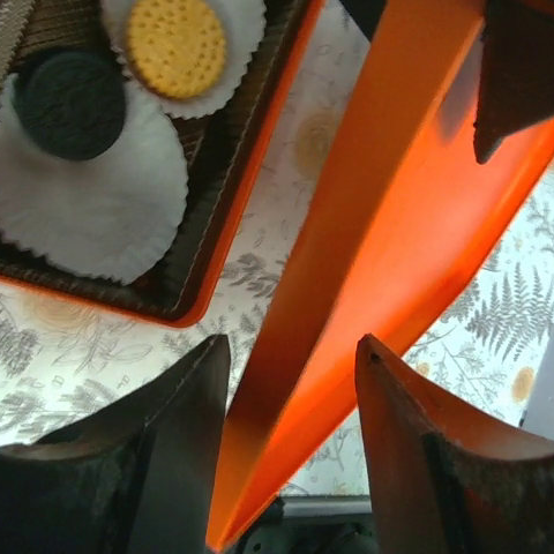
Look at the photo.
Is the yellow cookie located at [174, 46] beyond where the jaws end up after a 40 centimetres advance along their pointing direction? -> No
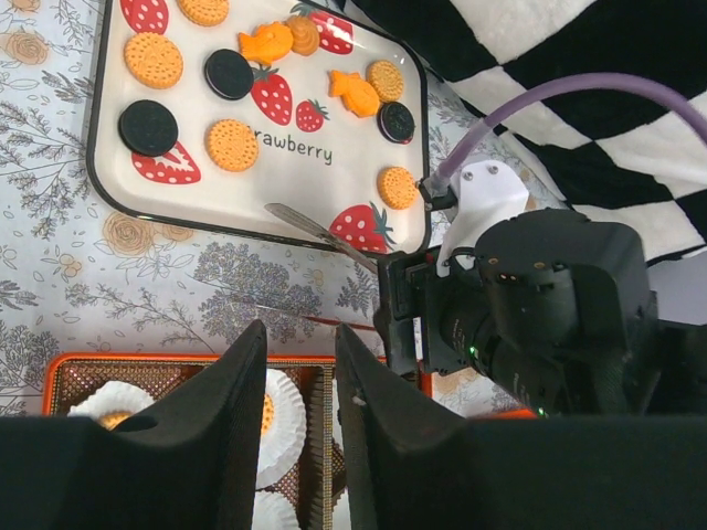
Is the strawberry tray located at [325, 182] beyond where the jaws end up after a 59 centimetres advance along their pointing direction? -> No
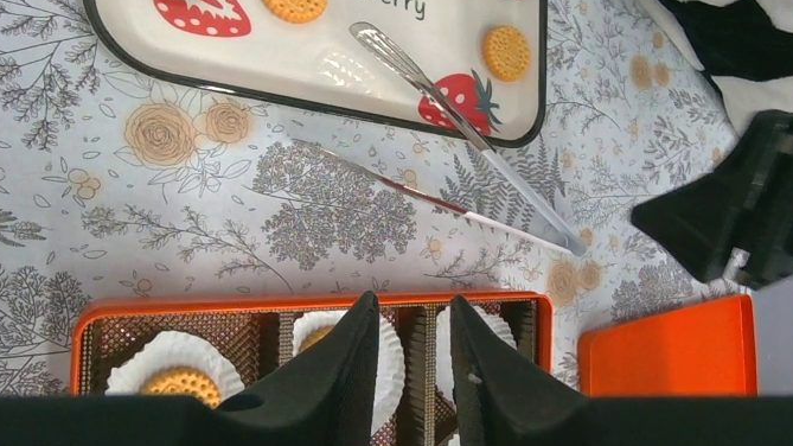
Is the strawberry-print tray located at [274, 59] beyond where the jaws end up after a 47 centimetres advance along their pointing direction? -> No
